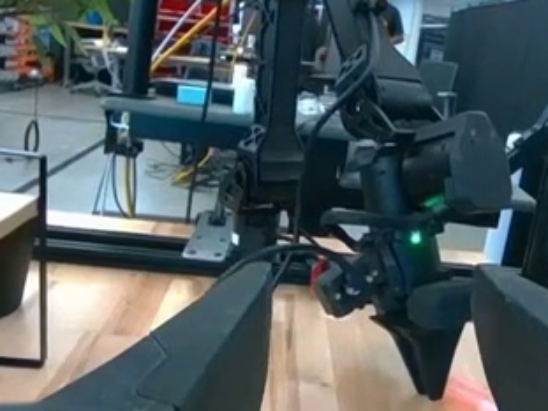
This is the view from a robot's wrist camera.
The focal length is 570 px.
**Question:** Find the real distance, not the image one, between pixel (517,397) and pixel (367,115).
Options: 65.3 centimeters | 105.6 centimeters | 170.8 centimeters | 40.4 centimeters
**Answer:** 40.4 centimeters

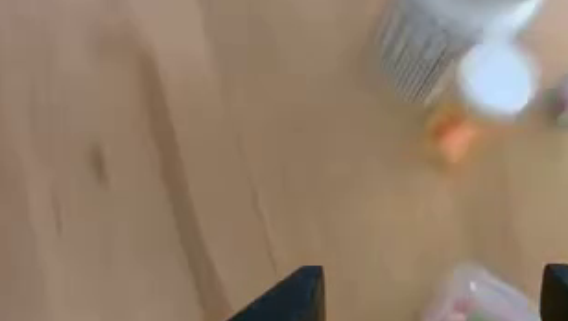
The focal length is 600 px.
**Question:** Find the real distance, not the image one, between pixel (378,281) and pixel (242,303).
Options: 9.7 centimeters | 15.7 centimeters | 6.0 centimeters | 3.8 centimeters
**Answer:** 15.7 centimeters

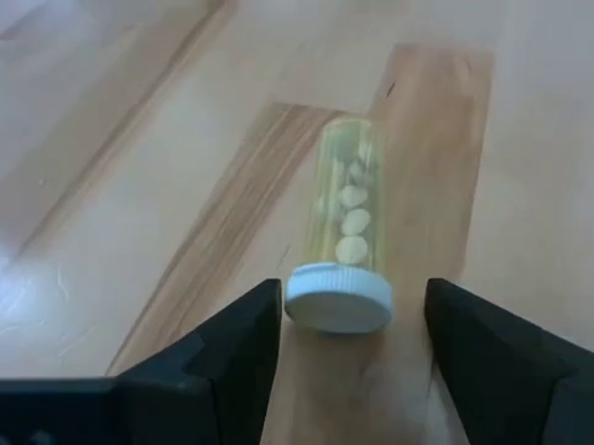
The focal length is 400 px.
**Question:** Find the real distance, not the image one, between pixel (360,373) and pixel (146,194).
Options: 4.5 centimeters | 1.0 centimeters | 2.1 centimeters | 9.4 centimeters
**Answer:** 9.4 centimeters

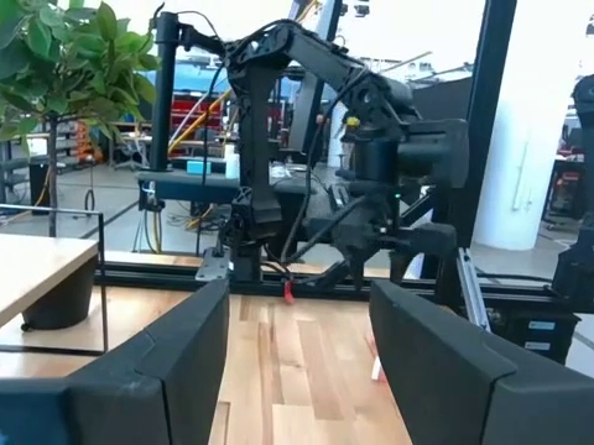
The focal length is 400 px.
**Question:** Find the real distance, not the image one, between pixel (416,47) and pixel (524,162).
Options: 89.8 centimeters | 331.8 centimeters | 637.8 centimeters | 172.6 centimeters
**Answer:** 172.6 centimeters

